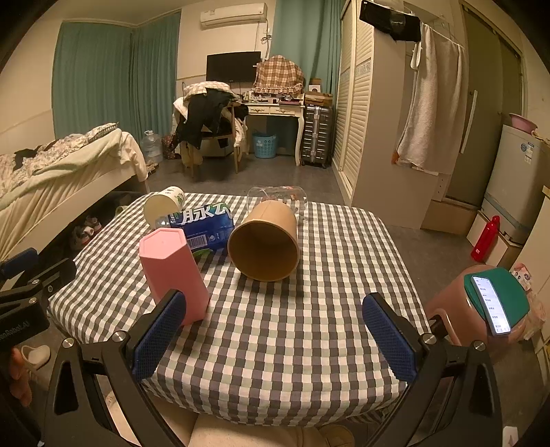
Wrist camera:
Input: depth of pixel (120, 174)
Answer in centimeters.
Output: 119.4 cm
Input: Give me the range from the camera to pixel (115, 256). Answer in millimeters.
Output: 281 mm
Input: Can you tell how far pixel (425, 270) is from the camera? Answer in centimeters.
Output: 101.3 cm
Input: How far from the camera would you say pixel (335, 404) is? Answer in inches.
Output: 5.6 in
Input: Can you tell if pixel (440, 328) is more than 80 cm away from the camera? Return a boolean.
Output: false
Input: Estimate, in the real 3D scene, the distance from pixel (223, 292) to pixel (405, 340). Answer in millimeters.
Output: 225 mm
